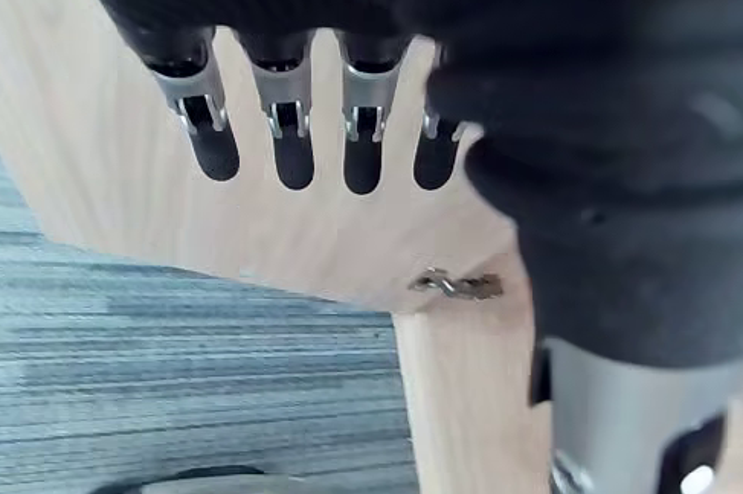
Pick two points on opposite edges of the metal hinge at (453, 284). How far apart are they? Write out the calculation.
Physical size ≈ 10.4 cm
Opposite edges: (414, 281), (502, 289)
Apparent size = √((502 - 414)² + (289 - 281)²) = 88 px
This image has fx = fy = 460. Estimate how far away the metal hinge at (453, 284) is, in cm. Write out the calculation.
Distance = focal length × physical size / apparent size = 460 × 10.4 / 88 = 54.4 cm
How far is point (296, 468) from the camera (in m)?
0.558
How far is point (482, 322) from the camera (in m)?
0.640
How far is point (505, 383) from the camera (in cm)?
61.7
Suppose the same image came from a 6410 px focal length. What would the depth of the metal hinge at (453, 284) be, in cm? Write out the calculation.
Distance = focal length × physical size / apparent size = 6410 × 10.4 / 88 = 757.5 cm
